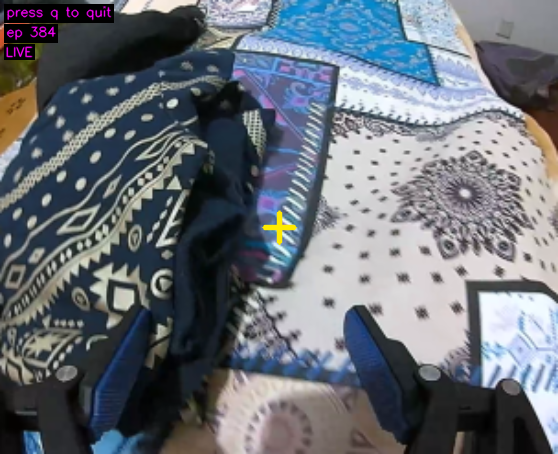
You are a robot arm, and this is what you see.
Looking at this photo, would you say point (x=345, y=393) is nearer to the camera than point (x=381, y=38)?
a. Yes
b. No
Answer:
a
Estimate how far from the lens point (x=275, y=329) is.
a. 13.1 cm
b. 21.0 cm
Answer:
a
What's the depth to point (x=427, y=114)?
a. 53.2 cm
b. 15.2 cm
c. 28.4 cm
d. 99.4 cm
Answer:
c
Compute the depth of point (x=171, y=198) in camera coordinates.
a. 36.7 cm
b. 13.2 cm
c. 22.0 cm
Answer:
b
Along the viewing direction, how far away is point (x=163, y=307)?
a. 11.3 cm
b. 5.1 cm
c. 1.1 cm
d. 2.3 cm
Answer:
a
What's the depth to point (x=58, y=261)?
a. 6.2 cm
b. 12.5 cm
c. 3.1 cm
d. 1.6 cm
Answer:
b
